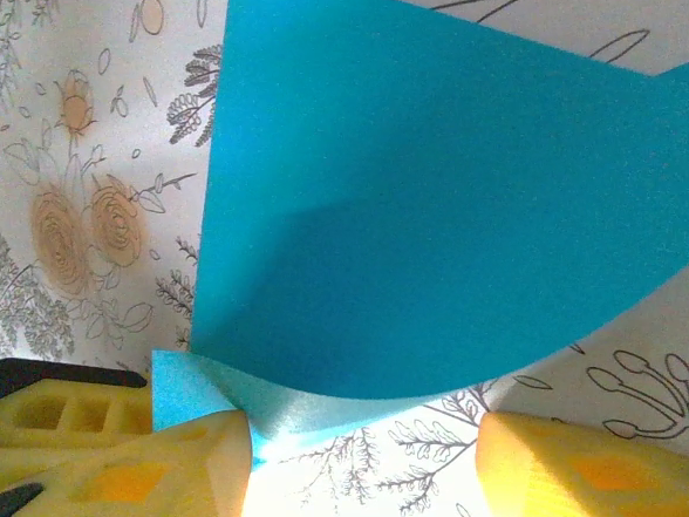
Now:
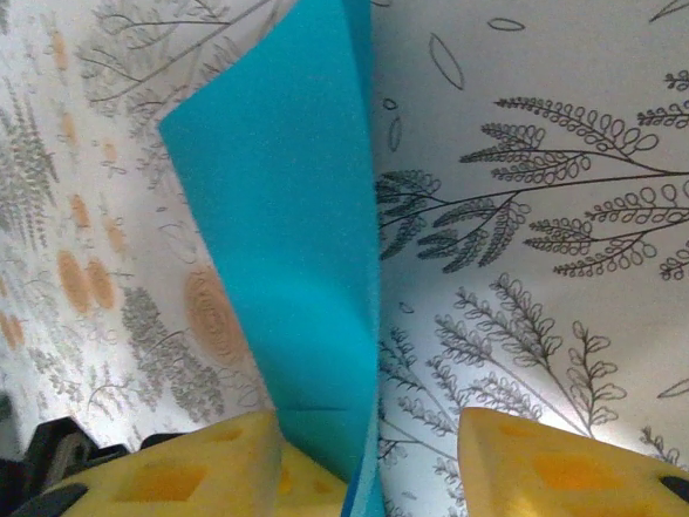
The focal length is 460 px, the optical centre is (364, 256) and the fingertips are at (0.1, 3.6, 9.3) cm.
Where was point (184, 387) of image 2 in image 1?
[37, 329]
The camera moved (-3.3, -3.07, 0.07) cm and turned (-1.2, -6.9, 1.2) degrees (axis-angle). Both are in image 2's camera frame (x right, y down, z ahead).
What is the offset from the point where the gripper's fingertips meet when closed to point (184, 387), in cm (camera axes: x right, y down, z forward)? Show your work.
Match in image 1: (37, 329)
Lens distortion: small
Corrected for the turn = (37, 329) rotated by (1.2, 6.9, -1.2) degrees = (116, 320)
Parallax in x = 116 − 184 = -68 px
Pixels from centre = 116 − 364 = -248 px
Depth = (focal length × move right − pixels from centre × move ahead) / parallax = (460 × (-3.3) − (-248) × 0.07) / (-68) = (-1518 − (-17.36)) / (-68) = -1500.64 / (-68) = 22.1 cm
Right of the camera = (x − centre x) × depth / focal length = (184 − 364) × 22.1 / 460 = -8.6 cm
Down from the camera = (y − centre y) × depth / focal length = (387 − 256) × 22.1 / 460 = 6.3 cm
From the fingertips = (right, down, depth) − fingertips = (-8.6, 6.3, 22.1) − (0.1, 3.6, 9.3) = (-8.7, 2.7, 12.8) cm
Between the fingers? no
